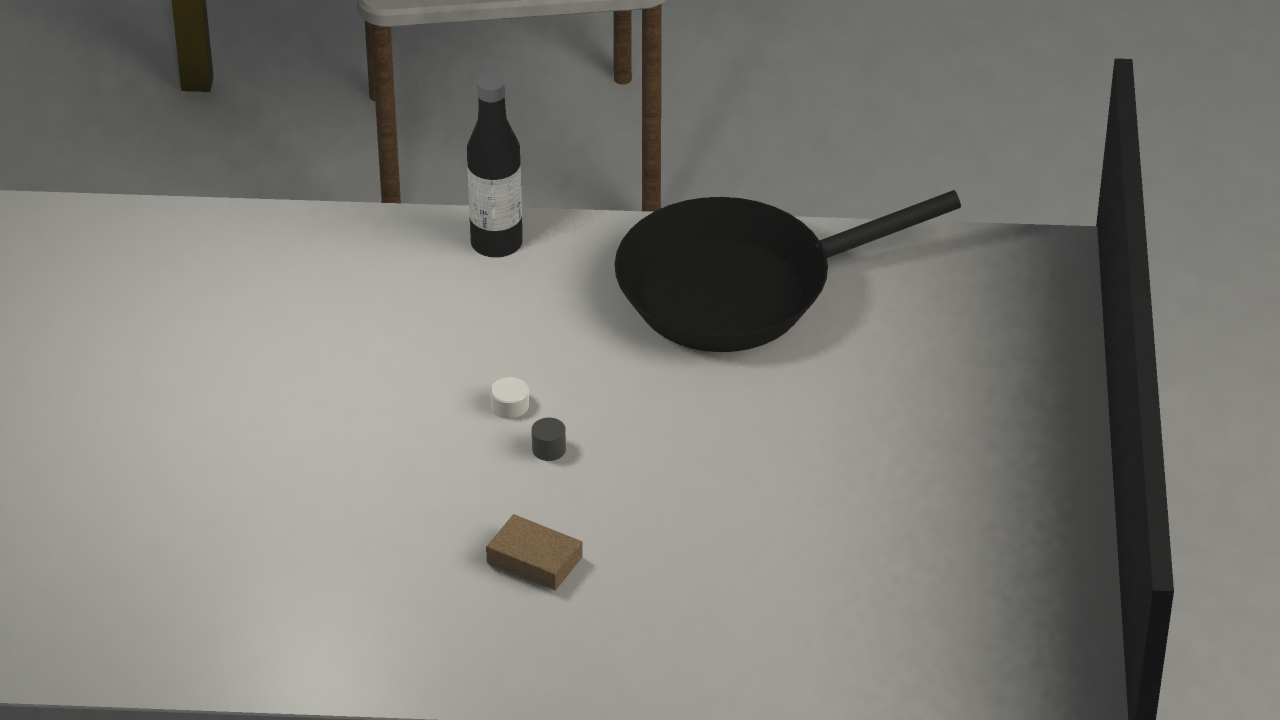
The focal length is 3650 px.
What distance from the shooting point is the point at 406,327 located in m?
4.092

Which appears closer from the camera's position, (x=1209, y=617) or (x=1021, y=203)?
(x=1209, y=617)

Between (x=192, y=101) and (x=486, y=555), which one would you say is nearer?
(x=486, y=555)

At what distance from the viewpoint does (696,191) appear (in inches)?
215.59

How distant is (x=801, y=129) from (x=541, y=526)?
1.871 m

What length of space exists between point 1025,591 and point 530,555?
1.690 ft

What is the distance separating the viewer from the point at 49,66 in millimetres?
5702

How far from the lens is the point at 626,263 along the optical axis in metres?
4.127

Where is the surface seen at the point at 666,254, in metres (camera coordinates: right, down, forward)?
(0.030, -0.121, 4.179)

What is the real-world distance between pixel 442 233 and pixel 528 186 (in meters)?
1.279

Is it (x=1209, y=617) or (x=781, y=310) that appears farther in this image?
(x=1209, y=617)

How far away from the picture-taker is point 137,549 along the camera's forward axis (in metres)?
3.835

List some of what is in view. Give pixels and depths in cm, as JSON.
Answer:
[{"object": "cylinder", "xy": [509, 397], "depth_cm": 397.0}, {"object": "pan", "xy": [737, 267], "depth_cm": 416.2}]

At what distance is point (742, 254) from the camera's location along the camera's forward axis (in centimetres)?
417.9

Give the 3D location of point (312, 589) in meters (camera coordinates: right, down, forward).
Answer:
(-0.340, 0.238, 3.791)

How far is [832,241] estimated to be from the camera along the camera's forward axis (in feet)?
13.550

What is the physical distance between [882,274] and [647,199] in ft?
3.979

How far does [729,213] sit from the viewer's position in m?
4.191
